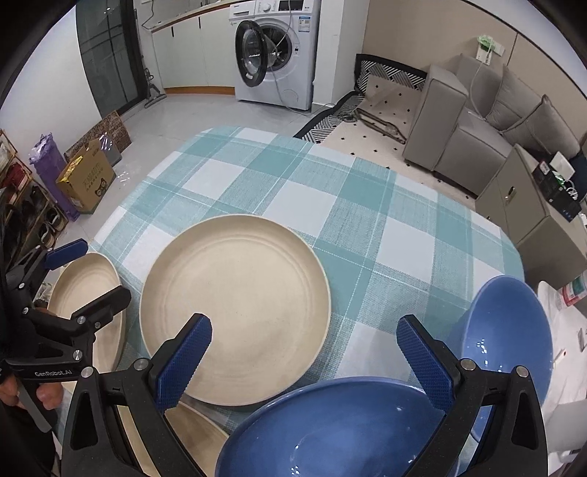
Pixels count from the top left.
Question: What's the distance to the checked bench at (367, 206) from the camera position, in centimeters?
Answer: 29.7

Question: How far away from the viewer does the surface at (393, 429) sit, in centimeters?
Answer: 13.0

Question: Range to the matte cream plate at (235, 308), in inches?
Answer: 8.7

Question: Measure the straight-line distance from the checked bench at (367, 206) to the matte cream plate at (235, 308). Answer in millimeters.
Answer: 214

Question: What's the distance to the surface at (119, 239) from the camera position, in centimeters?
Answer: 25.3

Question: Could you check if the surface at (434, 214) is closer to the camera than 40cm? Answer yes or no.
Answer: Yes.

